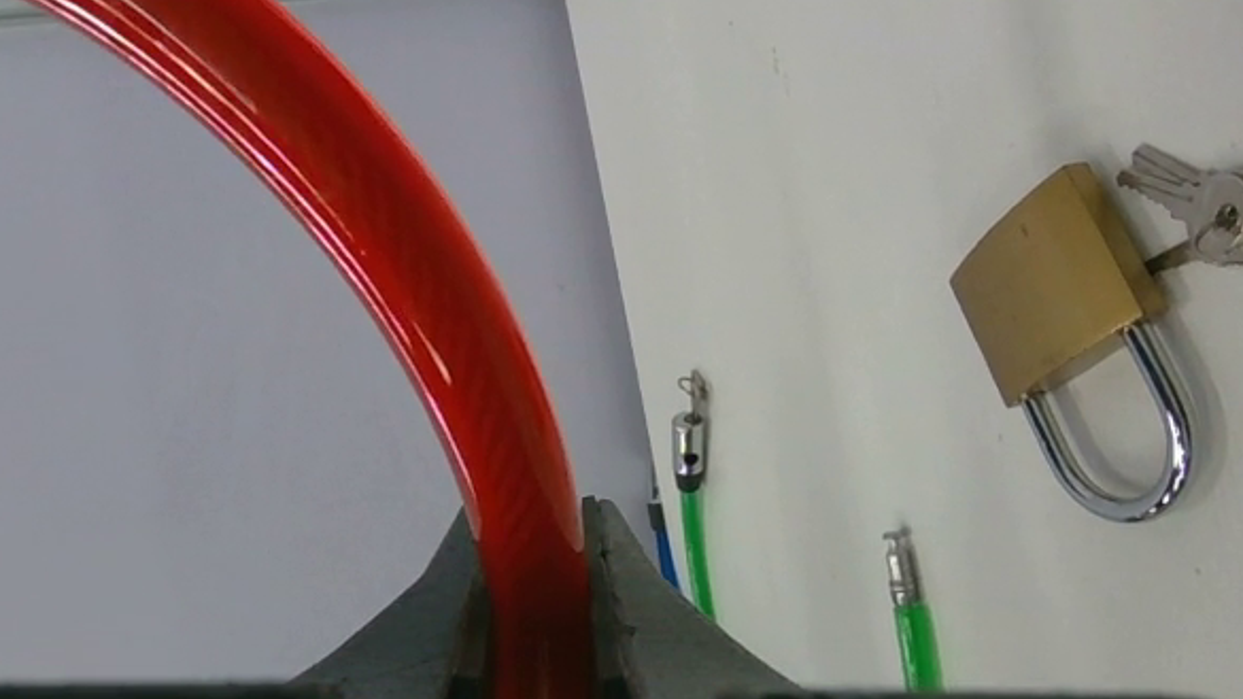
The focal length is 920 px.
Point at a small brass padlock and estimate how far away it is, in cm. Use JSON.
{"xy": [1063, 298], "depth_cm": 27.0}
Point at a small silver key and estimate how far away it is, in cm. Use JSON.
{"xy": [1224, 207], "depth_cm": 22.7}
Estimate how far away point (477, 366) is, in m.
0.087
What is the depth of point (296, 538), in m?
0.736
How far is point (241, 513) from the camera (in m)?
0.729
